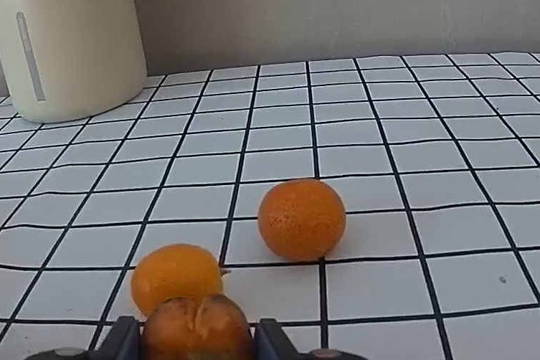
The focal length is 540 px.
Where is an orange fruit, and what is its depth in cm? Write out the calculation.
Pixel: (173, 272)
Endpoints: (130, 288), (217, 262)
Apparent span = sqrt((217 - 130)**2 + (288 - 262)**2) = 91 px
Real span ~ 3.6 cm
Distance = focal length * real span / apparent span = 540 * 3.6 / 91 = 21.4 cm
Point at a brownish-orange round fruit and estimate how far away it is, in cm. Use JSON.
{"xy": [196, 349], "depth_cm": 12.7}
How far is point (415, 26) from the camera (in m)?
0.49
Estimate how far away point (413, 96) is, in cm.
39.4
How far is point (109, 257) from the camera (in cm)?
27.2
